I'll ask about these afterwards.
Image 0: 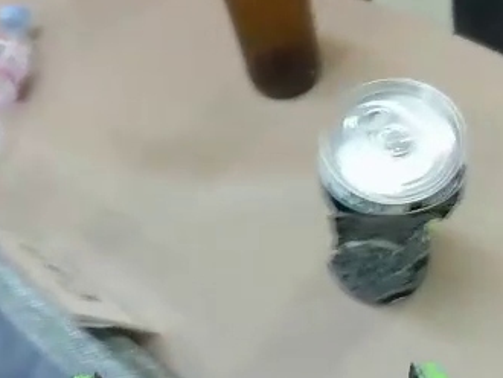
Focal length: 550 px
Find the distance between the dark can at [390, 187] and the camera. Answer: Approx. 7.8 inches
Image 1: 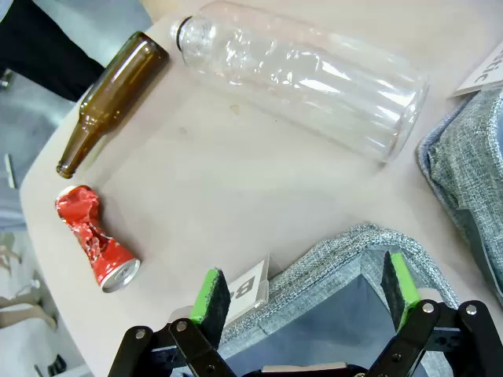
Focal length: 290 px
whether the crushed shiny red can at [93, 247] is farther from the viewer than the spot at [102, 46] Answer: No
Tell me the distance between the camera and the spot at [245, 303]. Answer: Approx. 7.2 inches
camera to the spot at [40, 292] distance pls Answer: Approx. 60.0 inches
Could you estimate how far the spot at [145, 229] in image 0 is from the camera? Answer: Approx. 14.1 inches
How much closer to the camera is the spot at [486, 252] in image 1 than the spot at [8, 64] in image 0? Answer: 11.0 inches
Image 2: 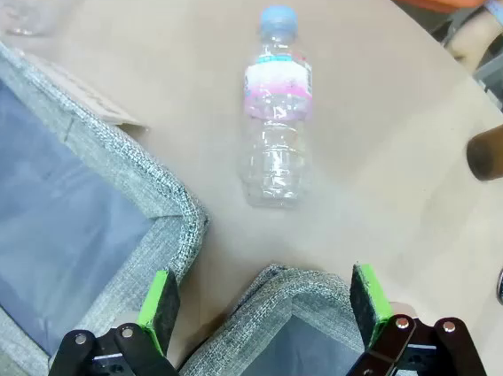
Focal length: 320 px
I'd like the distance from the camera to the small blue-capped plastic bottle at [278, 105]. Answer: Approx. 9.0 inches
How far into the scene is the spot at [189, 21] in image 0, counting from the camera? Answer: Approx. 17.7 inches
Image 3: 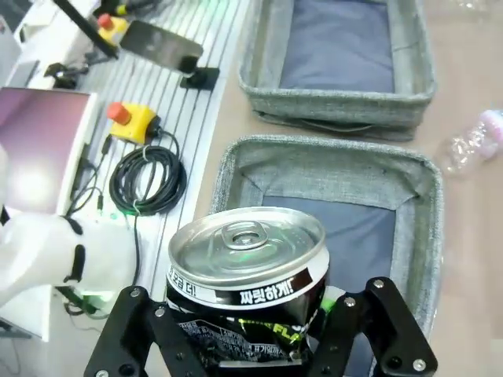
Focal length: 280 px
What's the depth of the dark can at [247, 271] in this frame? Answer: Approx. 3.8 inches
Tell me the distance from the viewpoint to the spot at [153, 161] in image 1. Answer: Approx. 11.5 inches
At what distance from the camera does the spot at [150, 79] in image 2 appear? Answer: Approx. 10.5 inches
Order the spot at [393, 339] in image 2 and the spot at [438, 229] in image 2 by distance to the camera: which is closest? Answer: The spot at [393, 339] in image 2
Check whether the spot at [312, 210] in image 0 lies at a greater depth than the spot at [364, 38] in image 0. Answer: No
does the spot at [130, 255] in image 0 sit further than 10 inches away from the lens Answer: Yes
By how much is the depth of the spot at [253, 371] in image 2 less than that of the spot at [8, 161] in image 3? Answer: 12.1 inches
